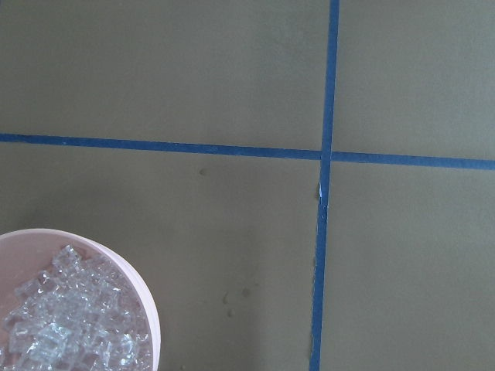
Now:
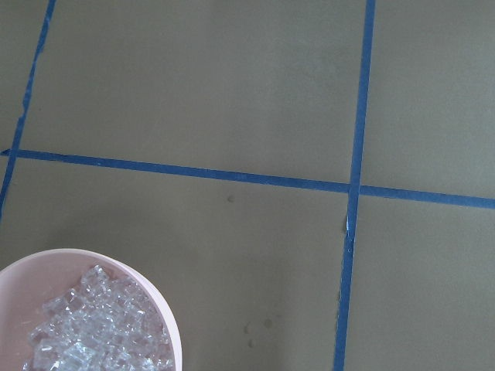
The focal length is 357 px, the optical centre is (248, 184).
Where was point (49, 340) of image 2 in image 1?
[23, 323]
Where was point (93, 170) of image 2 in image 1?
[59, 149]
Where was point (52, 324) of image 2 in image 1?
[25, 307]
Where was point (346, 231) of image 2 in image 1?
[319, 198]
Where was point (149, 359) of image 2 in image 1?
[128, 335]
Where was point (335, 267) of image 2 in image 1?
[309, 233]
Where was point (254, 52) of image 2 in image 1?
[219, 19]
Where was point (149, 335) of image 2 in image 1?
[126, 312]
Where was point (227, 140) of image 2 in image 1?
[196, 112]
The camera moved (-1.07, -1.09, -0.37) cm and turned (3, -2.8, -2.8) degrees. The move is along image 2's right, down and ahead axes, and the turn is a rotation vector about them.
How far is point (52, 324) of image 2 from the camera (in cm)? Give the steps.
Same point in image 1: (25, 307)
Lens distortion: small
Corrected for the turn = (25, 307) rotated by (-3, 2.8, 2.8) degrees = (39, 314)
Disparity in x = 39 - 52 = -13 px
Pixels from centre = 39 - 248 = -209 px
Depth = (focal length * move right - pixels from centre * move ahead) / disparity = (357 * (-1.07) - (-209) * (-0.37)) / (-13) = (-381.99 - 77.33) / (-13) = -459.32 / (-13) = 35.3 cm
